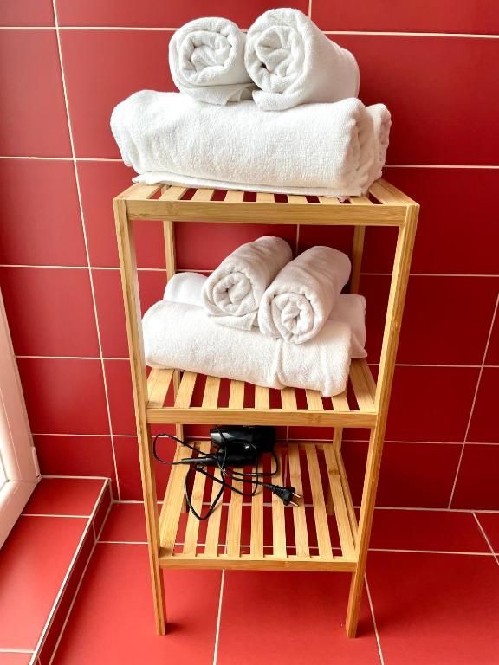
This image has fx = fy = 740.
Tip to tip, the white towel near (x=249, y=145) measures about 33.9 cm.
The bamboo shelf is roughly 37.5 cm across.
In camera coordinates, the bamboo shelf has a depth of 104.0 cm.
